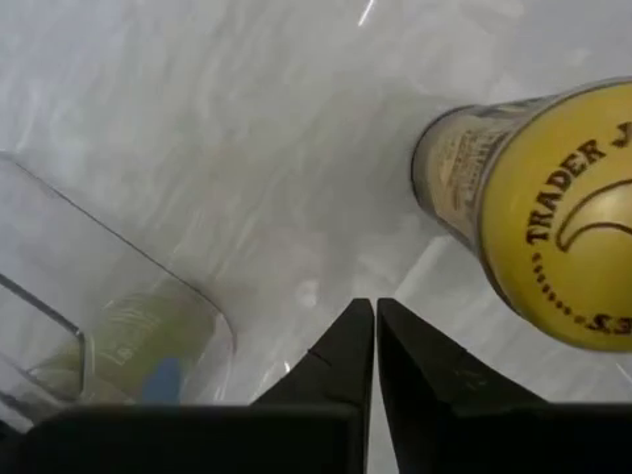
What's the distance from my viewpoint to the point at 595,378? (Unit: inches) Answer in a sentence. Looking through the camera, the point at 595,378 is about 7.7 inches away.
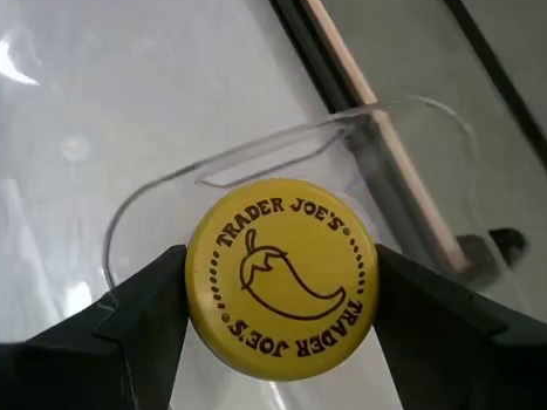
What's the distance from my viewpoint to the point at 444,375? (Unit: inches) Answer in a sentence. Looking through the camera, the point at 444,375 is about 2.8 inches away.
